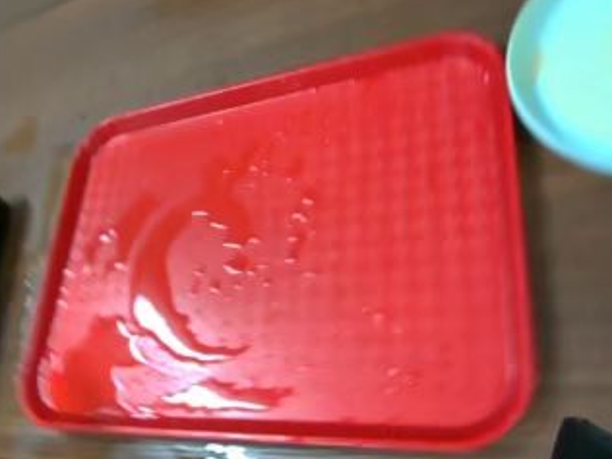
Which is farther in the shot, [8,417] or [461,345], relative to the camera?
[8,417]

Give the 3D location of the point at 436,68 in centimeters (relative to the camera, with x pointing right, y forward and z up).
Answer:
(9.9, 48.9, 12.3)

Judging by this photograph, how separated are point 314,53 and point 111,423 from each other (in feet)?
1.158

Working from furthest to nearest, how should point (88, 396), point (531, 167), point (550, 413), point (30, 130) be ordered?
point (30, 130) → point (88, 396) → point (531, 167) → point (550, 413)

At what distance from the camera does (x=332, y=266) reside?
1.502 ft

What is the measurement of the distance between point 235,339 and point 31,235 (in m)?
0.278

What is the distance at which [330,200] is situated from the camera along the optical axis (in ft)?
1.578

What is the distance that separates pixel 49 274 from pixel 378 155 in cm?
32.2

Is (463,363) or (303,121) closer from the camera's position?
(463,363)

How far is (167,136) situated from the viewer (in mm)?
583

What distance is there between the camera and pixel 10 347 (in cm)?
55.9

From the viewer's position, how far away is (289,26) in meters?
0.581

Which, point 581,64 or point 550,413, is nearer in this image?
point 550,413

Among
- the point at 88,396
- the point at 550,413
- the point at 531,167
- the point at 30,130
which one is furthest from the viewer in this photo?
the point at 30,130

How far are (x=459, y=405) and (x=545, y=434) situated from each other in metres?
0.048

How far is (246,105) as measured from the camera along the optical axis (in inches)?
21.91

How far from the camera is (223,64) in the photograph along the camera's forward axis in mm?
597

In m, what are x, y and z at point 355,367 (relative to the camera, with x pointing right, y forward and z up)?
(0.031, 0.422, -0.090)

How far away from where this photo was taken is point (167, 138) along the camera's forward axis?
58.1 cm

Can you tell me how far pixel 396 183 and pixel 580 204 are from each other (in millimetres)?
121

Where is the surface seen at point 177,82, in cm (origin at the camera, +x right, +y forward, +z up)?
(-12.9, 61.5, 14.7)

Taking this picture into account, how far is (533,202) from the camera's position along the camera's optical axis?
41.9 cm

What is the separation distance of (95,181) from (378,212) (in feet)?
0.968
